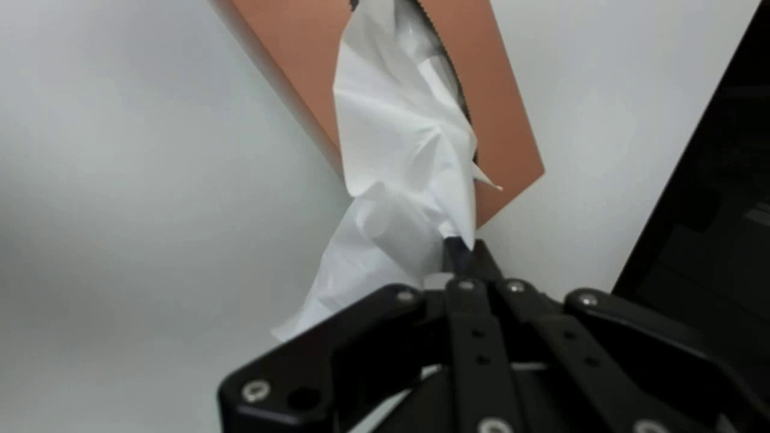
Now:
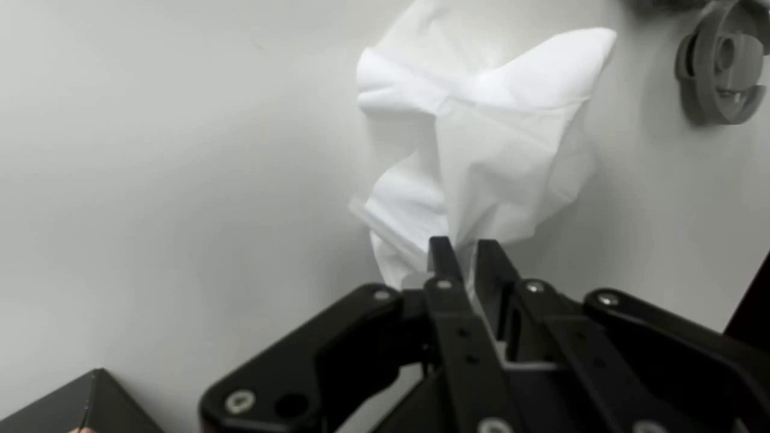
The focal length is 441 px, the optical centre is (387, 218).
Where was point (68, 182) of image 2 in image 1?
out of view
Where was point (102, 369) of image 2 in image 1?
out of view
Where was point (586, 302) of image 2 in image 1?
on the gripper
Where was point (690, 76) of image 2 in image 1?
out of view
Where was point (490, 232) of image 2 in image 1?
moved
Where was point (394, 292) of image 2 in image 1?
on the gripper
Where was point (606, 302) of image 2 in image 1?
on the gripper
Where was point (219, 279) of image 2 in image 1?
out of view
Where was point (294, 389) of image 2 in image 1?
on the gripper
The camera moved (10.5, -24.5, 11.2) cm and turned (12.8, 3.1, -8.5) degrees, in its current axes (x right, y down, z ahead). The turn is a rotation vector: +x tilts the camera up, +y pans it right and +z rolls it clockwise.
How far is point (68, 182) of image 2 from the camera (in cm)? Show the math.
Match in image 1: out of view, so can't triangulate
Depth: about 18.0 cm
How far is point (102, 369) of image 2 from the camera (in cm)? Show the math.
Match in image 1: out of view, so can't triangulate
Depth: about 20.6 cm
